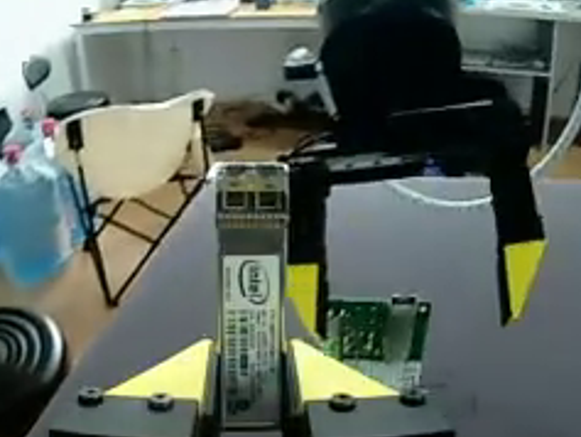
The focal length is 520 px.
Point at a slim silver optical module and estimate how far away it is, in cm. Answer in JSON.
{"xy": [251, 320], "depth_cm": 10.0}
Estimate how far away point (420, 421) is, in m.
0.072
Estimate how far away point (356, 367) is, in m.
0.293
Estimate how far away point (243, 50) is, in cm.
313.3
